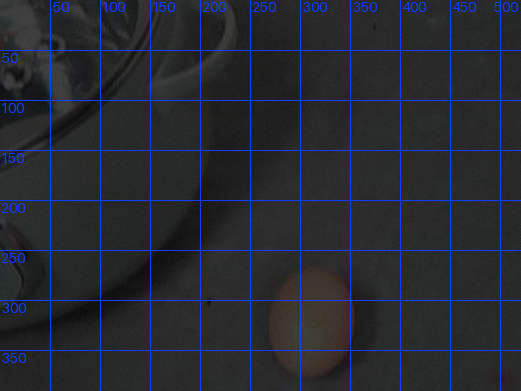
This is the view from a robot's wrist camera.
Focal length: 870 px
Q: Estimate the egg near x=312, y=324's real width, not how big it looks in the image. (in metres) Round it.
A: Approximately 0.04 m.
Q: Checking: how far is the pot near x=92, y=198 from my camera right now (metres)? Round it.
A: I'd say 0.42 m.
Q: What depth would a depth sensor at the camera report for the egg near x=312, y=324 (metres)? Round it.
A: 0.42 m.
